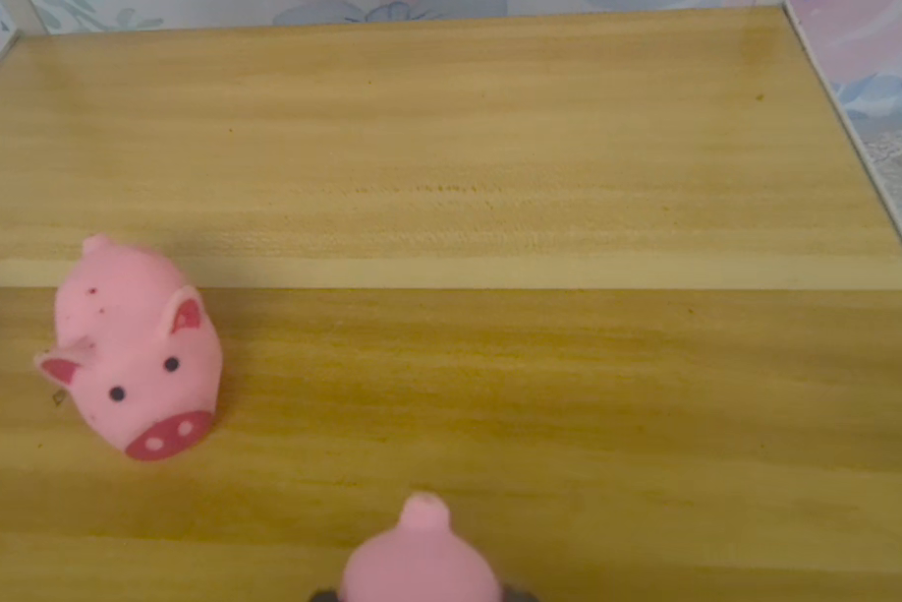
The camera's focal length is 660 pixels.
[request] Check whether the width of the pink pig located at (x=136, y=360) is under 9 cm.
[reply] Yes.
